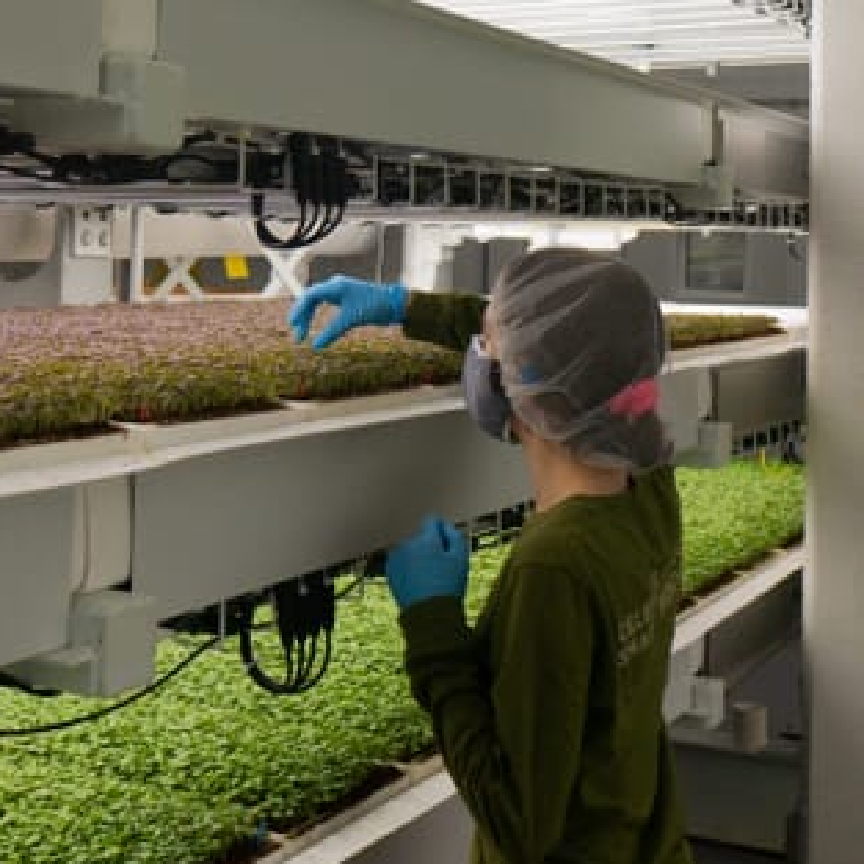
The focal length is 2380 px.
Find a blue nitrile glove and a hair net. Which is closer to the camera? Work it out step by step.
Blue nitrile glove: at (349, 307), depth ≈ 286.2 cm
Hair net: at (583, 354), depth ≈ 248.0 cm
Comparison: 248.0 < 286.2
Closer: hair net
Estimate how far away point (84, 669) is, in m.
2.08
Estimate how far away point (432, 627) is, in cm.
243.5
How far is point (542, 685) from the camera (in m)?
2.35
